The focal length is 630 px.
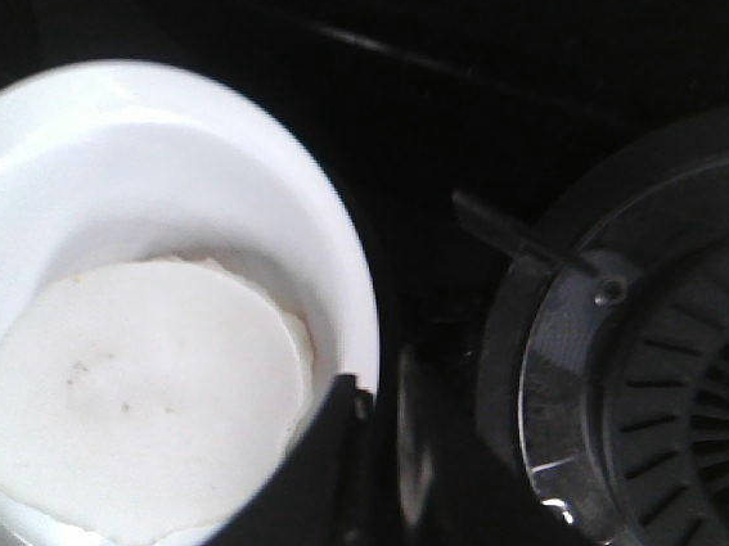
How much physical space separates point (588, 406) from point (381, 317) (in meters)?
0.068

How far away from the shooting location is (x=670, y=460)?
162 millimetres

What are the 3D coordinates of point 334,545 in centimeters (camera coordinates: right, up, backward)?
(-0.3, -2.7, -6.6)

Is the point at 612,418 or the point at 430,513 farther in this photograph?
the point at 612,418

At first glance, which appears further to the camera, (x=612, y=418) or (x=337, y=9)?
(x=337, y=9)

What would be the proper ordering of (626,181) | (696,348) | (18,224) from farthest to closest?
1. (18,224)
2. (626,181)
3. (696,348)

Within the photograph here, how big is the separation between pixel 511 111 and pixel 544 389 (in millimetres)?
89

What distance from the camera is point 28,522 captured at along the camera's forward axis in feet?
0.737

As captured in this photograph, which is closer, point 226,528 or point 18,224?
point 226,528

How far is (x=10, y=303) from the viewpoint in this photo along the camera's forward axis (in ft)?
0.754

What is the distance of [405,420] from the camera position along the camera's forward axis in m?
0.093

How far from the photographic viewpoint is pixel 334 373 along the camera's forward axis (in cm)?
19.4

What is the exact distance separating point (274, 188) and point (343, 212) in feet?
0.088

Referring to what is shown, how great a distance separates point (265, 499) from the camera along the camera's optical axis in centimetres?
7.6

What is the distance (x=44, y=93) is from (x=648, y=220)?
0.644 feet

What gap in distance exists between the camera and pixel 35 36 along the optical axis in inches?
9.14

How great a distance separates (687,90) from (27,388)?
23.0 cm

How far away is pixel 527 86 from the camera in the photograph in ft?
0.667

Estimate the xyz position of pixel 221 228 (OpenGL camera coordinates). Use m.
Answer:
(-0.048, 0.015, -0.215)

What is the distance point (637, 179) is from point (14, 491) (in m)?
0.217

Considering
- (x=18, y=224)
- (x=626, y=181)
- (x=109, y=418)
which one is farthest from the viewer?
(x=18, y=224)

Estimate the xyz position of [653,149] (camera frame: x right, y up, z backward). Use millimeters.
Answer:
(86, 37, -187)

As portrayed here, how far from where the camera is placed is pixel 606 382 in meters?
0.176
